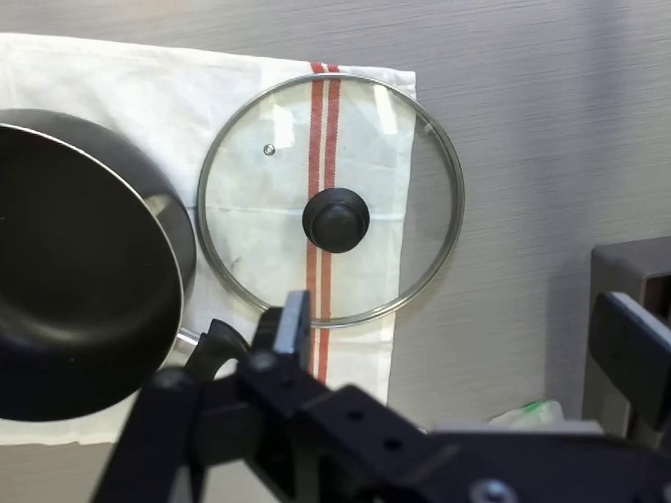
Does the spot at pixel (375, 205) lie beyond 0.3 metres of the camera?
yes

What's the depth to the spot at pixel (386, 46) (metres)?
0.431

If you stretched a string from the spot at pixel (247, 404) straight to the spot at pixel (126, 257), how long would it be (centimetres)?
42.0

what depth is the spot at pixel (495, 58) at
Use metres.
0.438

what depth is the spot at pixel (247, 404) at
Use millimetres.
110

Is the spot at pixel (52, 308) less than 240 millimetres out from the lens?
no

